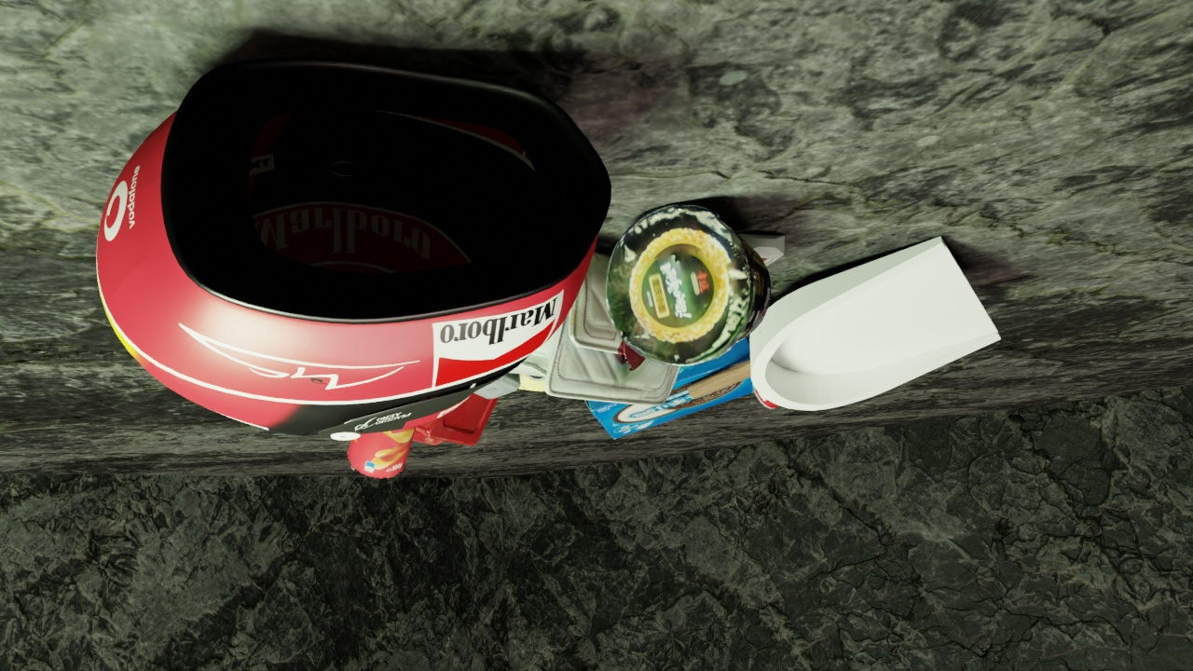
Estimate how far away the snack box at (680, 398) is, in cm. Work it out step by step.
Endpoints: (595, 418), (749, 357)
Real size ≈ 24.0 cm
Apparent size = √((749 - 595)² + (418 - 357)²) = 166 px
Focal length ≈ 860 px
Distance from the camera = focal length · real size / apparent size = 860 · 24.0 / 166 = 124.3 cm
